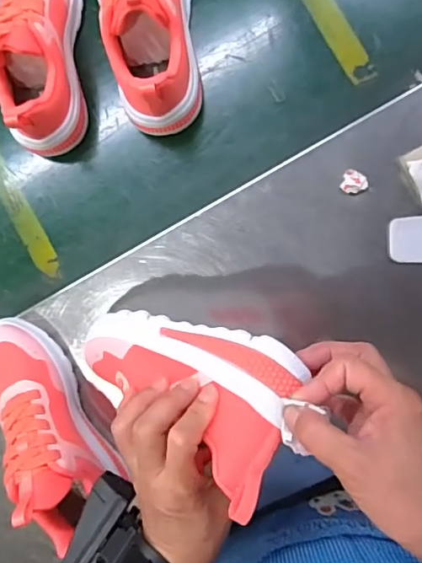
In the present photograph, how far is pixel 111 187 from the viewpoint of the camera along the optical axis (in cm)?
51.2

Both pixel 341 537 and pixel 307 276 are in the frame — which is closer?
pixel 341 537

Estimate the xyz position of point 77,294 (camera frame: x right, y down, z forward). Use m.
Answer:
(-0.133, 0.011, 0.491)

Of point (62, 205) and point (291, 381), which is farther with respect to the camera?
point (62, 205)

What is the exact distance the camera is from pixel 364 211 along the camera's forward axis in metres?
0.468

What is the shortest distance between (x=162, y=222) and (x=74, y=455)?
225mm

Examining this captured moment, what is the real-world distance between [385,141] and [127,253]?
252 millimetres

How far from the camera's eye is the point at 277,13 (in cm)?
49.0

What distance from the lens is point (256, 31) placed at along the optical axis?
0.492 meters

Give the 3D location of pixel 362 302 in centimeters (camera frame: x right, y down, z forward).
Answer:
(13.2, 1.7, 47.8)

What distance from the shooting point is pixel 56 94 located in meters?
0.437

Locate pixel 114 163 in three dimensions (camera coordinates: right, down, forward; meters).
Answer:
(-0.102, -0.123, 0.516)

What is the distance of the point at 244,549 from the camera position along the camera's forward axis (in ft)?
1.529

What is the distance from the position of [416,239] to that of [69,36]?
37.1cm

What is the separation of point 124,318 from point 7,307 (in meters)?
0.180

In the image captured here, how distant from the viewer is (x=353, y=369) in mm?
319

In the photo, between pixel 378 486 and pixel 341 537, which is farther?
pixel 341 537

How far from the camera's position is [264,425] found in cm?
33.0

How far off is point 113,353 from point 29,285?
163mm

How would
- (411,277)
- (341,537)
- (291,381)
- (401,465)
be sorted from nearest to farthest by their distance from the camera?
(401,465), (291,381), (341,537), (411,277)

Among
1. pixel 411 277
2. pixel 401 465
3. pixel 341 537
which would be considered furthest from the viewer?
pixel 411 277

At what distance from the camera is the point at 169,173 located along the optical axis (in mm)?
509

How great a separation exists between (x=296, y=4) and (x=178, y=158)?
0.182 meters
